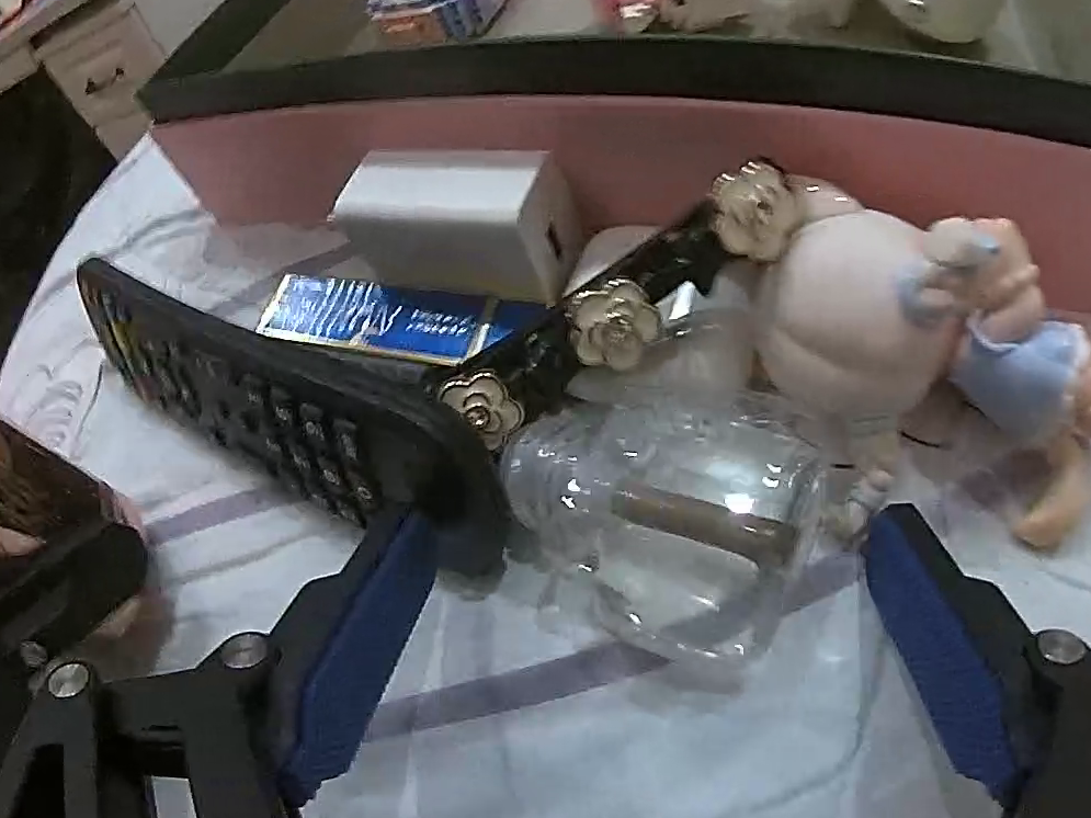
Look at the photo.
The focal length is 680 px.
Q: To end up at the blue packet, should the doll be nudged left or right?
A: Left
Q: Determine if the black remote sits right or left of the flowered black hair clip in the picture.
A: Left
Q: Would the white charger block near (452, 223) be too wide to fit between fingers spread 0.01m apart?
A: Yes
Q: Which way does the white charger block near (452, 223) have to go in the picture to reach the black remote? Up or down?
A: Down
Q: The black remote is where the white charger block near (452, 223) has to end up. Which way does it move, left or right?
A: Left
